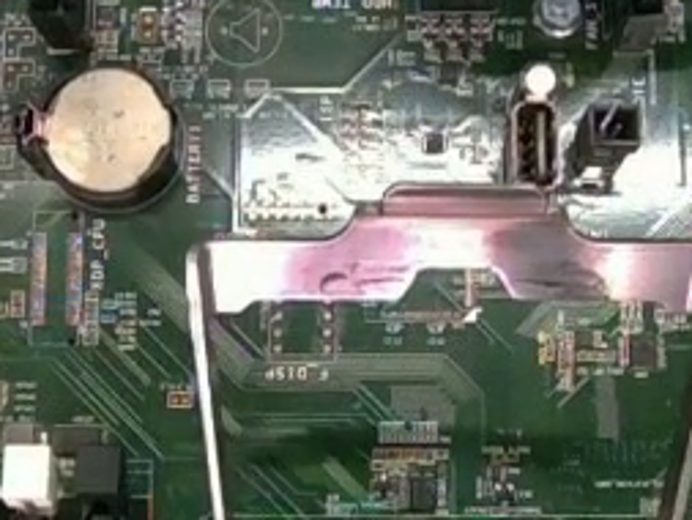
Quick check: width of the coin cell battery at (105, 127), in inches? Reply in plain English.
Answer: The coin cell battery at (105, 127) is approximately 0.9 inches in width.
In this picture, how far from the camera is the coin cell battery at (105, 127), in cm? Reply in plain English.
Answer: Seen from the camera, the coin cell battery at (105, 127) lies at a depth of 16.7 centimetres.
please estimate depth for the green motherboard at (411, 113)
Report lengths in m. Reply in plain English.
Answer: In this image, the depth of the green motherboard at (411, 113) is roughly 0.173 metres.
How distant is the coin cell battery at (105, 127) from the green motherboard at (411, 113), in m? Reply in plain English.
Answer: The Euclidean distance from the green motherboard at (411, 113) to the coin cell battery at (105, 127) measures 0.048 metres.
